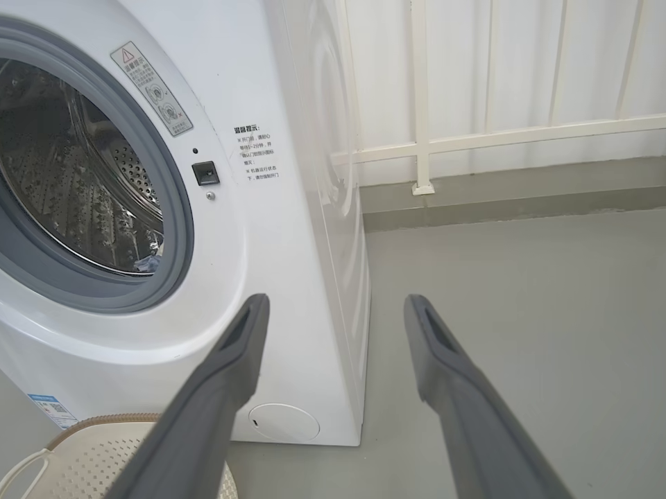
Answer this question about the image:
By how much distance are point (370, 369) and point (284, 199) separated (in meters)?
0.456

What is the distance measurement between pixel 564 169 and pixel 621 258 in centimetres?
43.6

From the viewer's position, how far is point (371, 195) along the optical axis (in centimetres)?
118.0

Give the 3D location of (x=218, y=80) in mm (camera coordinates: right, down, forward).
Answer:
(-88, -130, 256)

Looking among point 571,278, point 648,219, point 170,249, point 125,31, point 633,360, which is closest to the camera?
point 125,31

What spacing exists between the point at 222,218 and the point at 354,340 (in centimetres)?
27.7

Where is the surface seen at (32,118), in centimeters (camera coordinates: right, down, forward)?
(-48.8, -21.4, 52.3)

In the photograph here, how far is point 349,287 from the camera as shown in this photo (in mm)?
486

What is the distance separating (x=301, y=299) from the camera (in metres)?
0.362

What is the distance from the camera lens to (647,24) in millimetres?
878

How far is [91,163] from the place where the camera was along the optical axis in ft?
2.141

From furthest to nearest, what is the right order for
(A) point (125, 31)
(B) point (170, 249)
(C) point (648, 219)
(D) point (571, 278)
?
(C) point (648, 219)
(D) point (571, 278)
(B) point (170, 249)
(A) point (125, 31)

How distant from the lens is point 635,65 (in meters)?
0.913

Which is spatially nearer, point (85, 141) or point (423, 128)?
point (85, 141)

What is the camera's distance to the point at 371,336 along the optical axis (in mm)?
723

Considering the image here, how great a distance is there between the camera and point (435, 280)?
2.833 feet

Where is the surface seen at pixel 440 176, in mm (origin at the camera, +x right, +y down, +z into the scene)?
(379, -259, 1214)

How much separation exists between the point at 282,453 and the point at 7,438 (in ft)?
1.915

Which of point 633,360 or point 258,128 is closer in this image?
point 258,128

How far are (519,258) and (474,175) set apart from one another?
1.385ft

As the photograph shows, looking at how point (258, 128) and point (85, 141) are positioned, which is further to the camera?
point (85, 141)

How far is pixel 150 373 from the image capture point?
467mm

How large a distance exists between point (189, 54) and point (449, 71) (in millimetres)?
934
